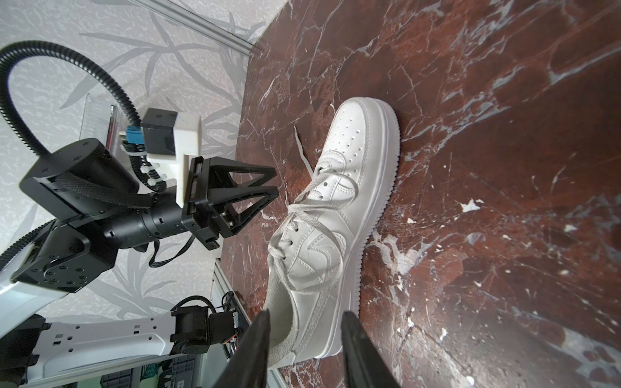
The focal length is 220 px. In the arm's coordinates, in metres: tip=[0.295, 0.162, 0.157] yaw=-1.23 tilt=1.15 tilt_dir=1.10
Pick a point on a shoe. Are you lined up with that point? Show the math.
Shoe: at (318, 243)
Spot straight below the gripper: (456, 290)
Error right in the image: about -0.082 m
Error up in the image: about 0.037 m
Image right, in the arm's axes = (cos(yaw), sin(yaw)) = (cos(-1.23), sin(-1.23)) = (0.334, -0.942)
Image up, in the arm's axes = (-sin(yaw), cos(yaw)) = (0.942, 0.334)
Move = error right * image right + error up * image up = -0.082 * (0.334, -0.942) + 0.037 * (0.942, 0.334) = (0.007, 0.090) m
Target = tip + move = (0.295, 0.162) + (0.007, 0.090) = (0.302, 0.252) m
Length of the move = sqrt(0.007^2 + 0.090^2) = 0.090 m
Lined up (within 0.02 m)? 0.090 >= 0.02, so no
